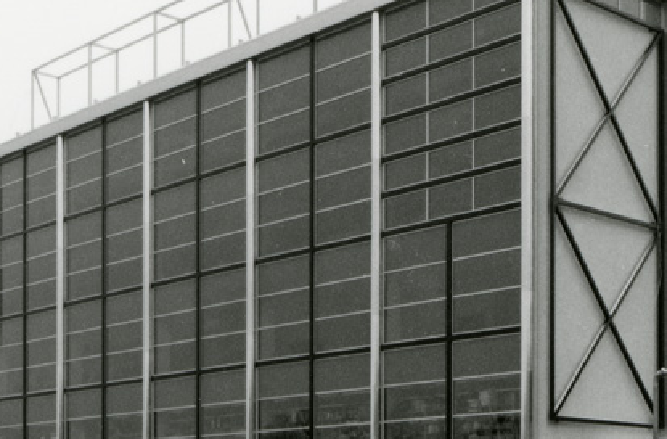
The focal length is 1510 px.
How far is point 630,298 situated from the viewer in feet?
128

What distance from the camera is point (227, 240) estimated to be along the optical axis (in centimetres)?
4533

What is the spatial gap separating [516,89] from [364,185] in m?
5.63

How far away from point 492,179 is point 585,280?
3365 millimetres

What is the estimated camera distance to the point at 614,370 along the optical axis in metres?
38.3

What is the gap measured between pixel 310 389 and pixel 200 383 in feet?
17.0

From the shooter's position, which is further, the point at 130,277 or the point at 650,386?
the point at 130,277

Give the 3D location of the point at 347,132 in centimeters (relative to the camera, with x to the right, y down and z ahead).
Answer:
(39, -238, 4165)

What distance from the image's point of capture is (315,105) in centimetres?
4271

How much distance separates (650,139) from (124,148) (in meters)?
18.2

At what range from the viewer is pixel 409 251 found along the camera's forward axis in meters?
39.6

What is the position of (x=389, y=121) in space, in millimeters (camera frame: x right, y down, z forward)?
(1480, -2597, 40390)

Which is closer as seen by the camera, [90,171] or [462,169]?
[462,169]

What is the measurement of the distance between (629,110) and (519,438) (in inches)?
362

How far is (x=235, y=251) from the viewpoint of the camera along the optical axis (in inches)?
1773

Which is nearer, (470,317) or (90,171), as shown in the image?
(470,317)

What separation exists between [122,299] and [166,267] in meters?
2.64

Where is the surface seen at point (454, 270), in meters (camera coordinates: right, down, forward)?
(3.02, 1.30, 38.34)

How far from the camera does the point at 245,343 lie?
44.3 meters

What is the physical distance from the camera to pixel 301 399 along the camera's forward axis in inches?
1664

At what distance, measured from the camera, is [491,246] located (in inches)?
1480
